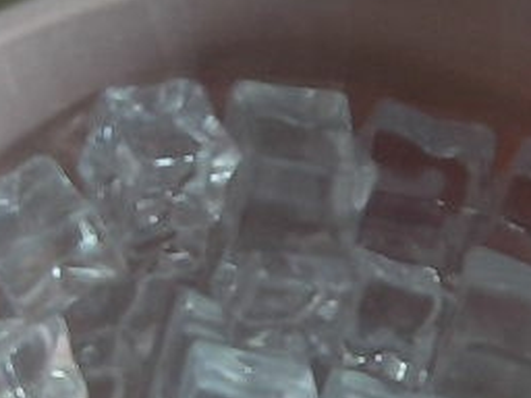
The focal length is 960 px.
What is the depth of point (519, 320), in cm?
16.9
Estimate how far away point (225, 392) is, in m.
0.16
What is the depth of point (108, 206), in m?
0.16
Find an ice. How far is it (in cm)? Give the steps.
Position in the image: (38, 235)
Edge pixels: (1, 177), (74, 298)
Apparent size = sqrt((74 - 1)^2 + (298 - 177)^2) = 141 px
True size: about 2.3 cm
Distance = focal length * true size / apparent size = 960 * 2.3 / 141 = 15.7 cm
